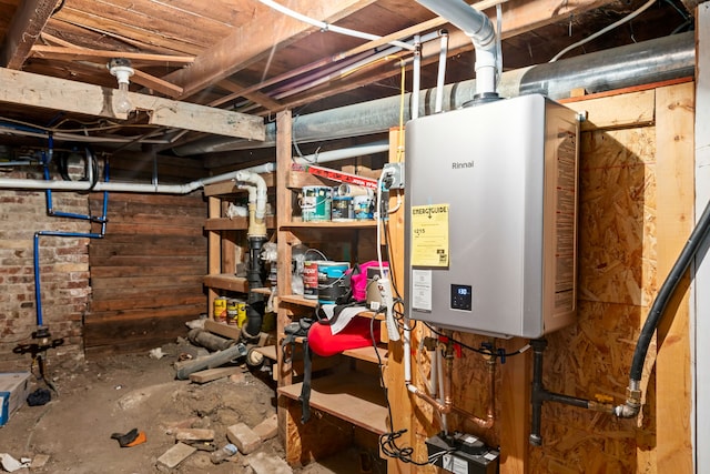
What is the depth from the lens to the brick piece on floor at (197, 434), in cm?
256.6
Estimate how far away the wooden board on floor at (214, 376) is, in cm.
306.9
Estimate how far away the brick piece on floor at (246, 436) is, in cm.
251.6
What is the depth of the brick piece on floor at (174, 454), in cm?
240.8
